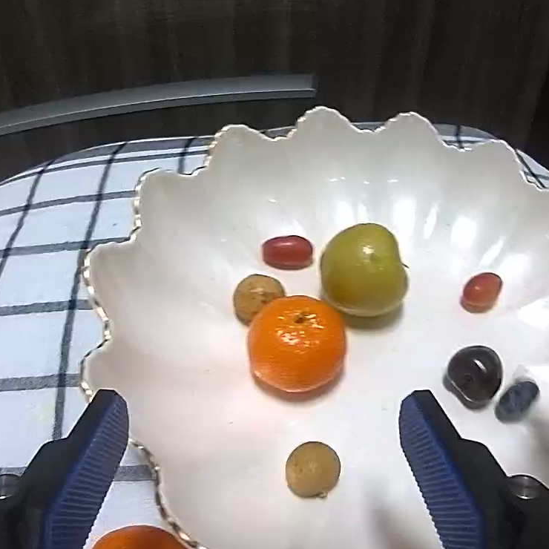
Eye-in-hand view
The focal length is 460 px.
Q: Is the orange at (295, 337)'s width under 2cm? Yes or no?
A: no
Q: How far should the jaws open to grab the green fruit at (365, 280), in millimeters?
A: 41mm
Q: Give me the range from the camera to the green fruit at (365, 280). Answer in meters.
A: 0.216m
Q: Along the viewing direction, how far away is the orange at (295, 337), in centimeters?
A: 19.4cm
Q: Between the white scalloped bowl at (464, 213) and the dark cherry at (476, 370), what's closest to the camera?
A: the dark cherry
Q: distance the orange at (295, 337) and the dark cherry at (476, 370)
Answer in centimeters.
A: 8.8cm
